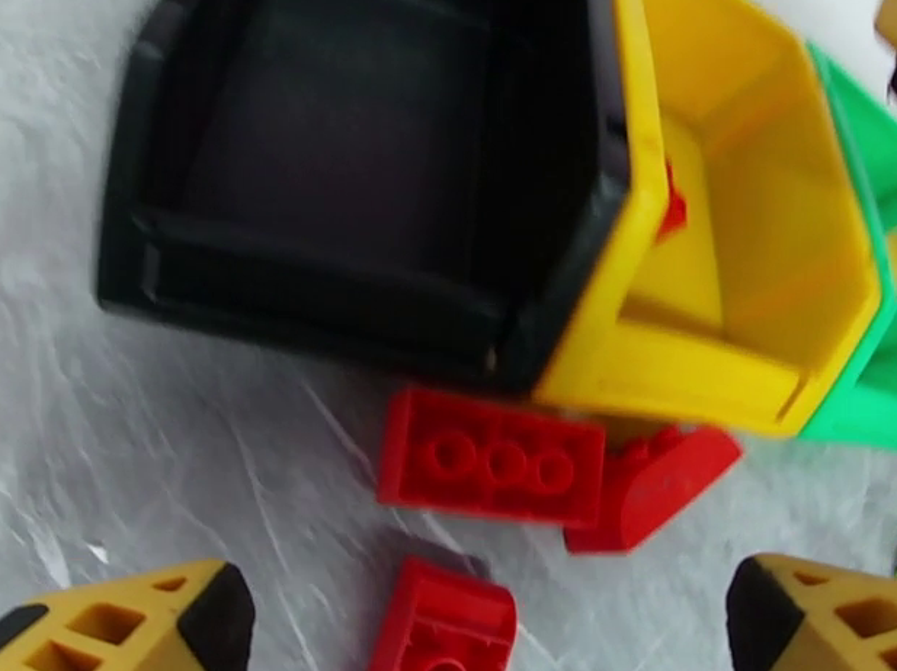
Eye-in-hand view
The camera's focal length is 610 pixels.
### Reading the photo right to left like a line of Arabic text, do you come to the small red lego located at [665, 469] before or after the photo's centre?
before

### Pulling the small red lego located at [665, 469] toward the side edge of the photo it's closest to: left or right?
right

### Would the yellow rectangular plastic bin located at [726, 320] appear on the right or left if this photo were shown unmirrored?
right

